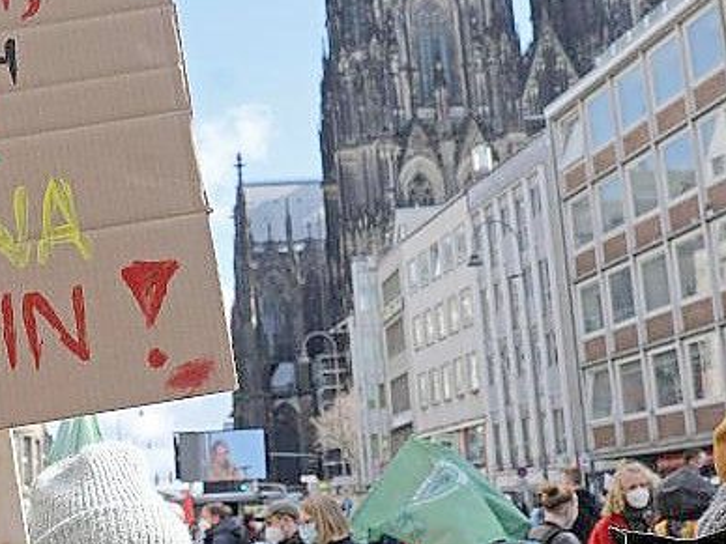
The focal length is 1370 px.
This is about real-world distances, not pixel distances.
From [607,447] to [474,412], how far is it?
58.2ft

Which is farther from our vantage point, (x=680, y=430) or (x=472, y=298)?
(x=472, y=298)

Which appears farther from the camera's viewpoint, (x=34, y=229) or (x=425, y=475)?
(x=425, y=475)

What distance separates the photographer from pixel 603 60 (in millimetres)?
41629

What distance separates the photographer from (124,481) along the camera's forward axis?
9.22ft

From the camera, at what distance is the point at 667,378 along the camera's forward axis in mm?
39026

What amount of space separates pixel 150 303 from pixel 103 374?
158 millimetres

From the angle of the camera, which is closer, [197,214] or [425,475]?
[197,214]

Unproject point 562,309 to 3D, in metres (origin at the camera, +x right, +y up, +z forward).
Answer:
(6.75, -1.27, 46.37)

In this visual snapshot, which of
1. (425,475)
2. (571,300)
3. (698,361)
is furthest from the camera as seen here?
(571,300)

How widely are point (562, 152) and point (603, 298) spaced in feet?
17.5

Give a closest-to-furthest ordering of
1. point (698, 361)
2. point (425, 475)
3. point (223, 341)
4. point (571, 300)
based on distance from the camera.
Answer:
point (223, 341) → point (425, 475) → point (698, 361) → point (571, 300)

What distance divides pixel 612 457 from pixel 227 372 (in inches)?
1625

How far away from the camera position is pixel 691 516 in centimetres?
646

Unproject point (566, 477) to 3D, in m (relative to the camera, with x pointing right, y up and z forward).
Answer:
(1.25, -1.27, 8.44)

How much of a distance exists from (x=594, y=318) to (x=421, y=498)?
33.6m

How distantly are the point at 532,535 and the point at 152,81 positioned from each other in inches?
215

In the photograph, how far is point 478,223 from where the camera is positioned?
56.5 meters

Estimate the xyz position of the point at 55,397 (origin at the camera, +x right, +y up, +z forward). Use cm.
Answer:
(-57, -23, 254)

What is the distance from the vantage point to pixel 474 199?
185 feet

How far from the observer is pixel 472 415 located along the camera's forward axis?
6096cm

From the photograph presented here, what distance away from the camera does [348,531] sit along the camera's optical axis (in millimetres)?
7626

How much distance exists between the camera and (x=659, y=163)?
3808cm
